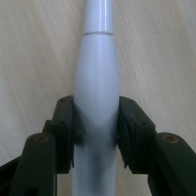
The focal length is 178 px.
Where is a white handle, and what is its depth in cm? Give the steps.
Pixel: (96, 73)
Opposite edges: (73, 97), (118, 98)
Size in the image = √((118 − 73)² + (98 − 97)²) = 45 px
Physical size ≈ 2.2 cm
Distance = focal length × physical size / size in the image = 178 × 2.2 / 45 = 8.7 cm
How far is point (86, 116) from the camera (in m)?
0.09
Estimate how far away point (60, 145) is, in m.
0.07
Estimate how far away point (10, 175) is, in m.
0.07
